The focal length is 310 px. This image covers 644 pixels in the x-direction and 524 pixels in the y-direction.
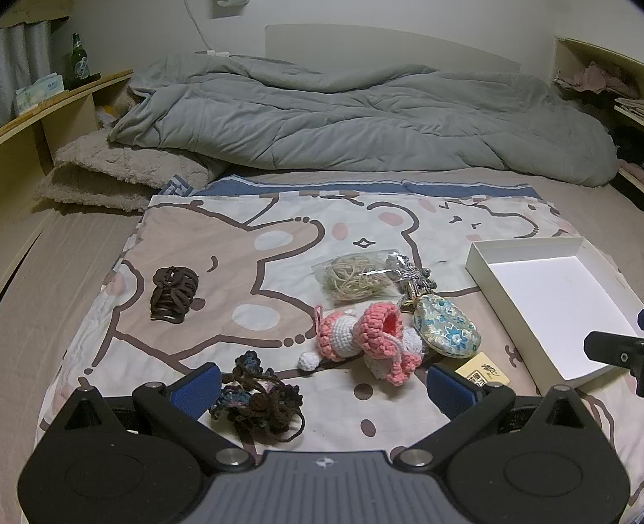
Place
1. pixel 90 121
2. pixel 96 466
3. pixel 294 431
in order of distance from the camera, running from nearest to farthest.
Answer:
1. pixel 96 466
2. pixel 294 431
3. pixel 90 121

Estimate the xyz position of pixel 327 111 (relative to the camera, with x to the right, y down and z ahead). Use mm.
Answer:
(13, -426, 814)

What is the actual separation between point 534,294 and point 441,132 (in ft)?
1.856

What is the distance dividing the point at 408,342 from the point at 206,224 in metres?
0.418

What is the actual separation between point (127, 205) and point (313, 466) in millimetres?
738

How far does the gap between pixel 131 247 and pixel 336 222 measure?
0.369 m

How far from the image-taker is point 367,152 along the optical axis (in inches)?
30.39

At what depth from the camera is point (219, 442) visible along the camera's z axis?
0.062 metres

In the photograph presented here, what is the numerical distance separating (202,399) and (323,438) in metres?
0.205

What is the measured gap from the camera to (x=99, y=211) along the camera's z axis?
624 millimetres

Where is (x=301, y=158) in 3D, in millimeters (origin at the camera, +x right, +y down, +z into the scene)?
(-51, -258, 750)

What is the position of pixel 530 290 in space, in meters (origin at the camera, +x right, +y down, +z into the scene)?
(0.345, 0.039, 0.432)

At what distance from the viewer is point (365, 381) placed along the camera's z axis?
324 mm

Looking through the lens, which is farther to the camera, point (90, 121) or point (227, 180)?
point (90, 121)

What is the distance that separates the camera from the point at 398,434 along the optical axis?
0.898 ft

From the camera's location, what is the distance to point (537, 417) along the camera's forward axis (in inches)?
2.50

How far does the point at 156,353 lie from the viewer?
0.344 metres

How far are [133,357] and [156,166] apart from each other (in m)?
0.466

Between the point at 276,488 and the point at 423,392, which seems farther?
the point at 423,392

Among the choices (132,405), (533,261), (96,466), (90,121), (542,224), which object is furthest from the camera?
(90,121)

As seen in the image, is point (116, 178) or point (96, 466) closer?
point (96, 466)

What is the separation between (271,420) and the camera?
0.254 meters

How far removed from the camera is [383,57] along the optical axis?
1046mm
